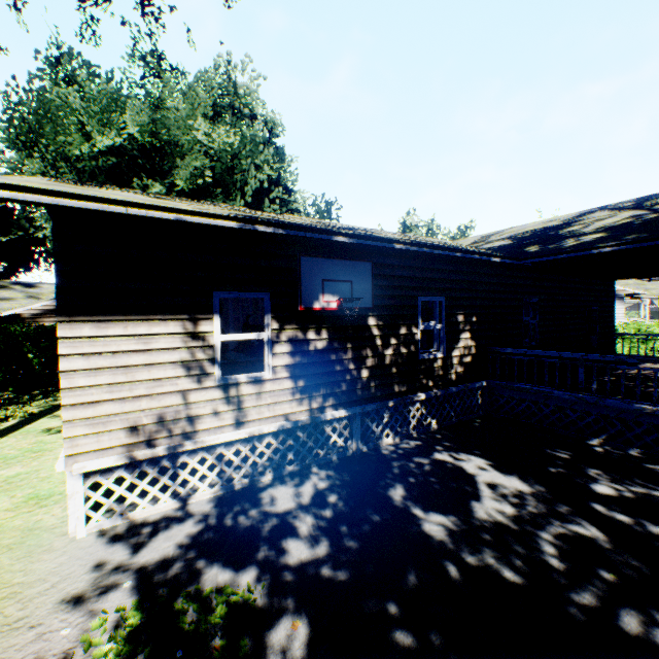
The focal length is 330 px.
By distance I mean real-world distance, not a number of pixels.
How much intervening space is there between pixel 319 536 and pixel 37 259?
55913 mm

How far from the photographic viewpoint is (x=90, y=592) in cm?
377

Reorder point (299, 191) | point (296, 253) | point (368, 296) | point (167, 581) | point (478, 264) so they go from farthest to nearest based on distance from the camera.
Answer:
point (299, 191), point (478, 264), point (368, 296), point (296, 253), point (167, 581)

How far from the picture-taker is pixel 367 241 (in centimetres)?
584

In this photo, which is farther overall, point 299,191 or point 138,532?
point 299,191

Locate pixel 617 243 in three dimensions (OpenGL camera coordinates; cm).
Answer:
(592, 177, -677)

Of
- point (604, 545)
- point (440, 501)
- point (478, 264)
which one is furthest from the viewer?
point (478, 264)

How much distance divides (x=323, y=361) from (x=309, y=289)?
62.3 inches

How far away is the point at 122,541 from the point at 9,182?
15.3 feet

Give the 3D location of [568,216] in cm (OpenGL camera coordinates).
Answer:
(863, 407, -1188)

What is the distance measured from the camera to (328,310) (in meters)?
6.90

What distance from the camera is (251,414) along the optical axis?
605 centimetres

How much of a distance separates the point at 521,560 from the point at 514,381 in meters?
6.91

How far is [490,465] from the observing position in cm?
670

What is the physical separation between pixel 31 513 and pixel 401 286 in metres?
8.15

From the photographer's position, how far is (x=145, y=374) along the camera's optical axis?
5117mm

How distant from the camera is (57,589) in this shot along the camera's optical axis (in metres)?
3.82

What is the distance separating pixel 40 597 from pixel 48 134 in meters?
27.6

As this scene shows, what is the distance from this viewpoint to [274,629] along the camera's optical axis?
10.7 feet

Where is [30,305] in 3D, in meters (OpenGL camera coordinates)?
(-16.60, 1.34, -18.28)

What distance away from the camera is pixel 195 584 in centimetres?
385

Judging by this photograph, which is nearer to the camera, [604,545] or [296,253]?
[604,545]

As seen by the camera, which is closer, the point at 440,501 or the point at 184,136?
the point at 440,501
